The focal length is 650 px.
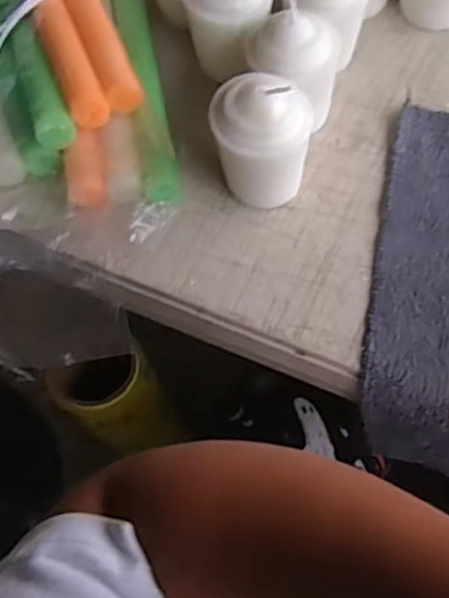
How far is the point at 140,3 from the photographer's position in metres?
0.480

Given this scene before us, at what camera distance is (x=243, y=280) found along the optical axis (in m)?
0.398

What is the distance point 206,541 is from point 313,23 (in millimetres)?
310

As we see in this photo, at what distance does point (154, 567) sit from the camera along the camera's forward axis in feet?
0.693

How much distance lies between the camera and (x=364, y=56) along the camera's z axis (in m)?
0.465

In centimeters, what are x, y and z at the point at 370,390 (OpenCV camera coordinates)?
(8.6, 5.4, 36.8)

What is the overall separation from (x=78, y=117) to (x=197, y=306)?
13.4cm

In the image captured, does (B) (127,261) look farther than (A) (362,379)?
Yes

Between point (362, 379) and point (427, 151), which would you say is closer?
point (362, 379)

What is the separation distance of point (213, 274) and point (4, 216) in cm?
13.6

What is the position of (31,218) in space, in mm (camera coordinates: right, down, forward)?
(-117, -48, 419)

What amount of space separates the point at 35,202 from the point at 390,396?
0.823ft

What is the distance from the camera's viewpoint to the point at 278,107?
0.360 meters

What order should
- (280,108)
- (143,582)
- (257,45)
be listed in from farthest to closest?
(257,45), (280,108), (143,582)

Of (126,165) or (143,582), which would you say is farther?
(126,165)

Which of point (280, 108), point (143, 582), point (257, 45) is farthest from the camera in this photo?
point (257, 45)

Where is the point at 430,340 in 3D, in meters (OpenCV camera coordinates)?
(0.121, 0.024, 0.366)

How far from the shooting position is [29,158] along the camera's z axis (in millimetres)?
424

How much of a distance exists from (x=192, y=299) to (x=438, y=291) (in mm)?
149

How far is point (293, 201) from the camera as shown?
1.371ft

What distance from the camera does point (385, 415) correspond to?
37.8 centimetres

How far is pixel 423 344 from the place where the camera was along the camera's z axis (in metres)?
0.365

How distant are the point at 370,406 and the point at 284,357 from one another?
0.060 metres
